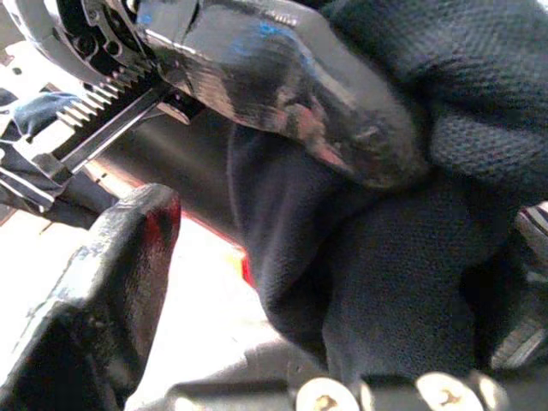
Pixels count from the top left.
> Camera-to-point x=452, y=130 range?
About 5.8 cm
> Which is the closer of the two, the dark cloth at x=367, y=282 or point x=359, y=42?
Point x=359, y=42
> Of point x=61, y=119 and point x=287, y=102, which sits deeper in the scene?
Point x=61, y=119
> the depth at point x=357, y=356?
About 9.0 cm
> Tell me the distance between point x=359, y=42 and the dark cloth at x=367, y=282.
About 5.3 cm
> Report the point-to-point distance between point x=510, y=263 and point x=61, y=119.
About 11.3 cm
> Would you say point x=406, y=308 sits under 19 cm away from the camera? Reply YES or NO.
YES
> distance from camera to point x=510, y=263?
About 6.8 cm
